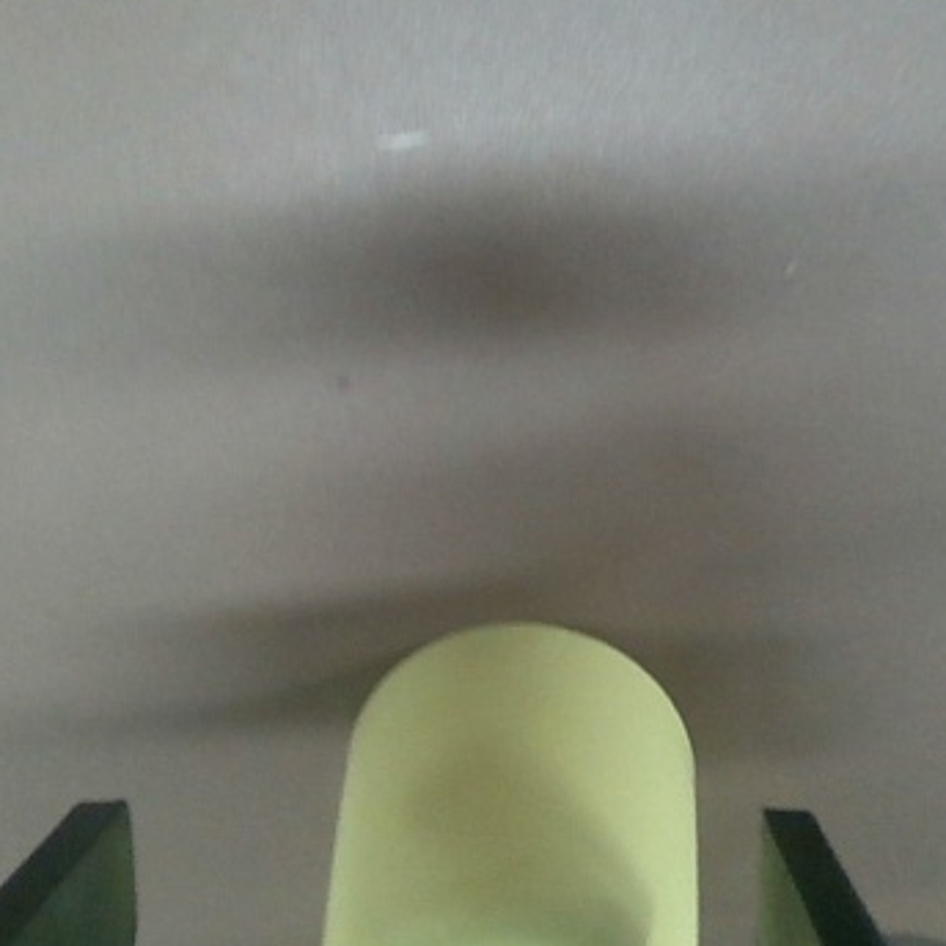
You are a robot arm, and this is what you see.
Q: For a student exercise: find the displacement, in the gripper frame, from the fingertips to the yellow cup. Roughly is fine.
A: 8 millimeters to the right; 5 millimeters down; 16 millimeters back
